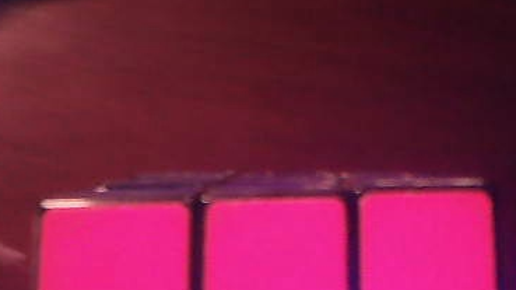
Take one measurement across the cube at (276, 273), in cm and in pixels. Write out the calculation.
Real size: about 1.7 cm
Edges: (203, 273), (347, 273)
Size in the image = 347 - 203 = 144 px
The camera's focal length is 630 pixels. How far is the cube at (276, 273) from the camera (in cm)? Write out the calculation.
Distance from the camera = focal length * real size / size in the image = 630 * 1.7 / 144 = 7.4 cm
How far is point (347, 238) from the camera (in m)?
0.079
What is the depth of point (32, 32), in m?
0.254
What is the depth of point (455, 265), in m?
0.080
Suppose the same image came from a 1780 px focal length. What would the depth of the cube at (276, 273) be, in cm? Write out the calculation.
Distance from the camera = focal length * real size / size in the image = 1780 * 1.7 / 144 = 21.0 cm
